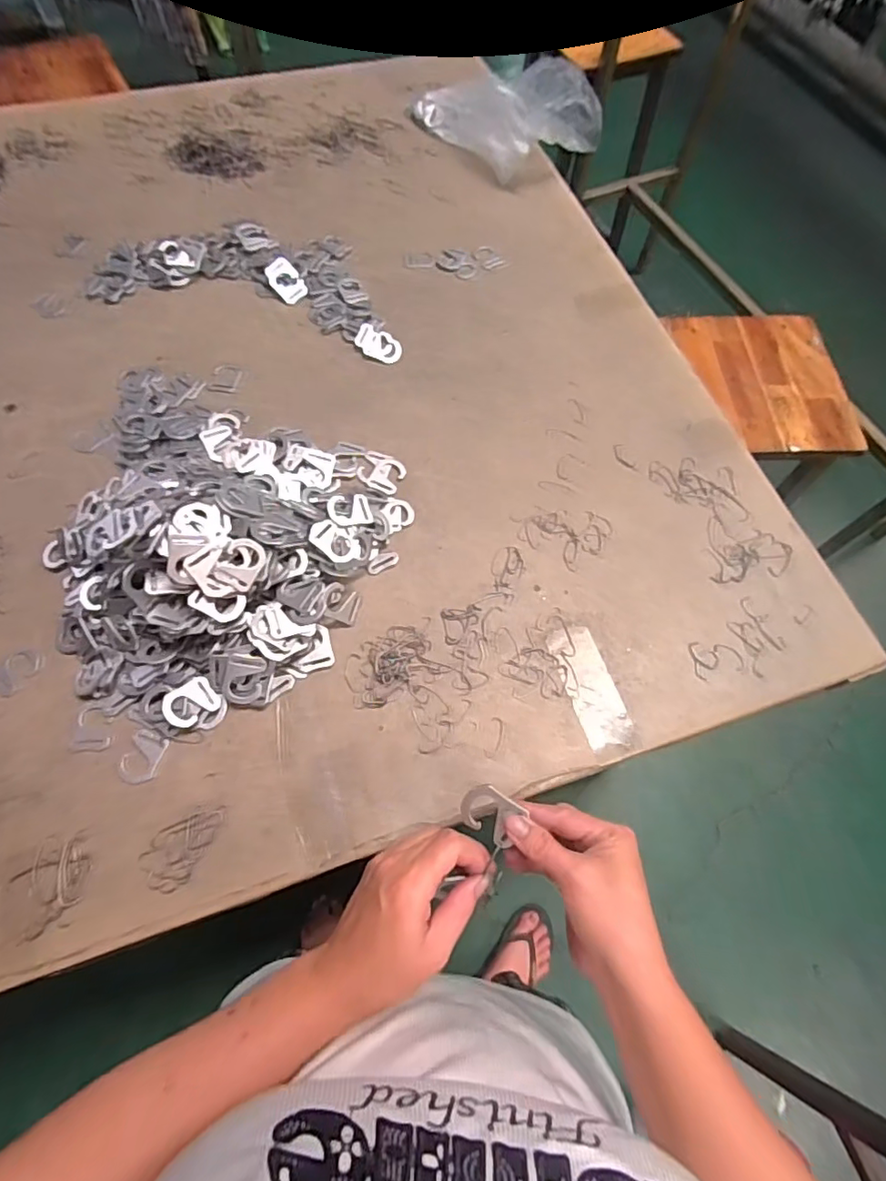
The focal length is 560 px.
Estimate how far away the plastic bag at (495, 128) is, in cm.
86.4
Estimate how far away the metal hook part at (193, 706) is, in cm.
50.4
